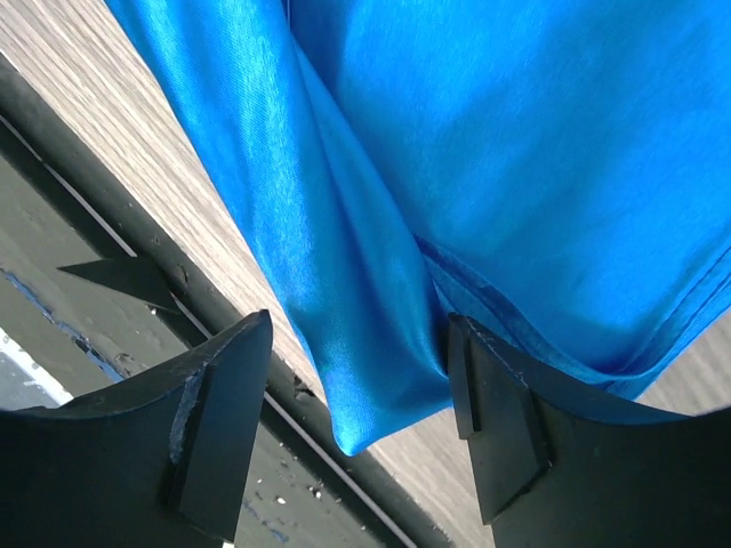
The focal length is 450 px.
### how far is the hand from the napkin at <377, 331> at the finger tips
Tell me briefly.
The straight-line distance between the gripper tips and the napkin at <377, 331> is 0.9 centimeters.

